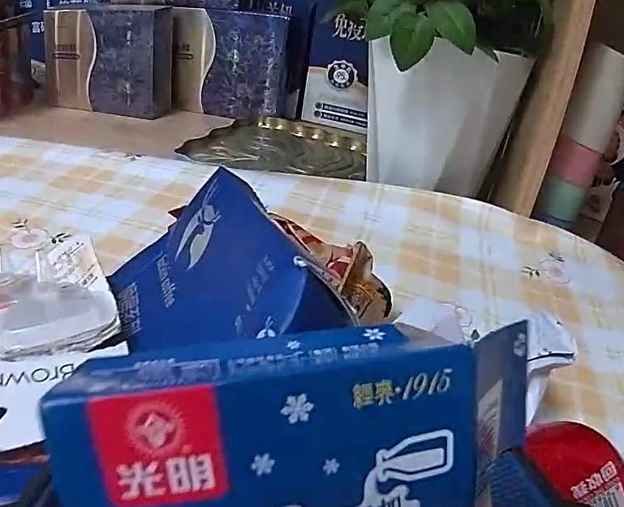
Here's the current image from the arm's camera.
Find the distance between the spot at 138,302 and the camera. Answer in cm. Round it. Return JSON.
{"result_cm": 21}

I want to know how far the spot at 19,245 is from the camera. Answer in cm. Round it. Return JSON.
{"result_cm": 33}

Need to know the nearer one: the spot at 349,290 or the spot at 87,394. Return JSON.
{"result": "spot at 87,394"}

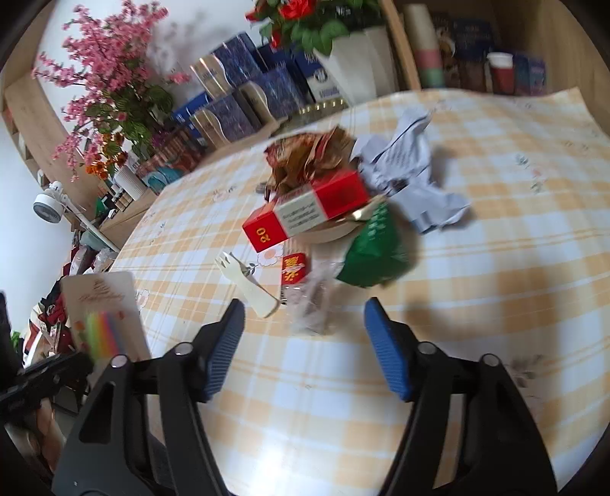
Find the distance between the spot at 123,205 and the camera. Answer in cm. Round it. Return JSON.
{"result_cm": 106}

I want to know how far the spot at 381,410 is from the camera. Answer in cm. Round it. Return JSON.
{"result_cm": 11}

Need to know the nearer one: the spot at 422,202 or the spot at 374,377. Return JSON.
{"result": "spot at 374,377"}

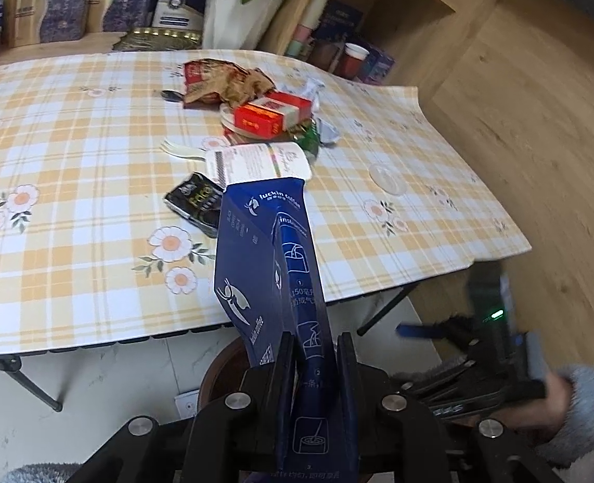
Find the distance between the spot at 272,287 and the camera. Answer in cm. Round it. Return JSON.
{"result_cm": 14}

I want to know how far the spot at 293,245 is from the camera. Answer in cm. Round it. Return JSON.
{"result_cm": 14}

Need to know the nearer one: the spot at 508,224 or the spot at 285,382. Return JSON.
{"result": "spot at 285,382"}

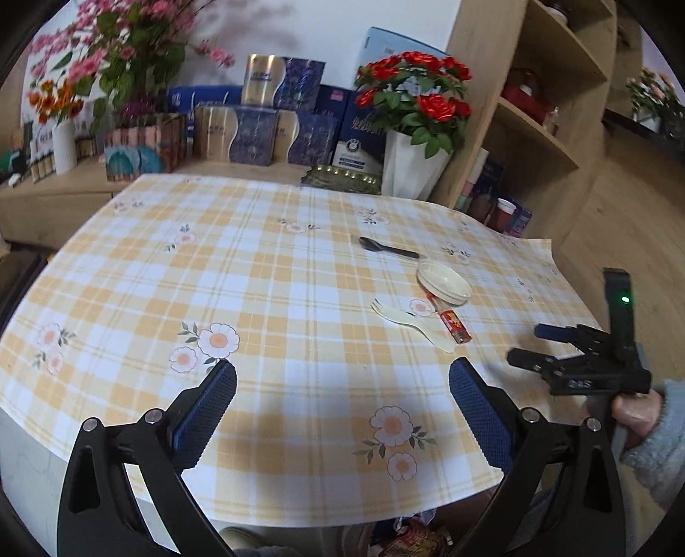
Find the distance between the spot at 185,94 and the camera. Answer in cm. Round it. Return JSON.
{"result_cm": 56}

I want to know how far the spot at 507,460 is from the camera. Answer in cm. Round it. Return JSON.
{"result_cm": 5}

Need to know the nearer one: the spot at 345,324 or the spot at 329,170. Return JSON.
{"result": "spot at 345,324"}

